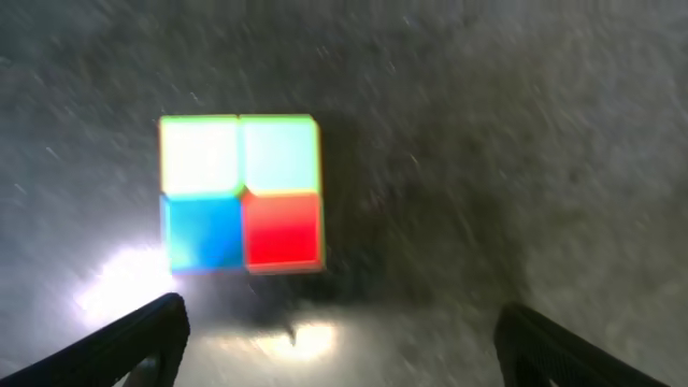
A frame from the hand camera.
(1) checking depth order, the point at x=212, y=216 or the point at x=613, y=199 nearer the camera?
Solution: The point at x=212, y=216.
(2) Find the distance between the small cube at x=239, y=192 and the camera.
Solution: Roughly 0.118 metres.
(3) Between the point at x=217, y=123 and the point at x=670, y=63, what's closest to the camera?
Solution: The point at x=217, y=123.
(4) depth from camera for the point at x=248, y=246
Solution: Roughly 0.119 metres.
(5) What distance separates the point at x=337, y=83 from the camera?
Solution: Roughly 0.175 metres.
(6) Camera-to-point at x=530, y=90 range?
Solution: Roughly 0.189 metres.
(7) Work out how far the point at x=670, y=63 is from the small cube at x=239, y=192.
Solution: Roughly 0.250 metres.
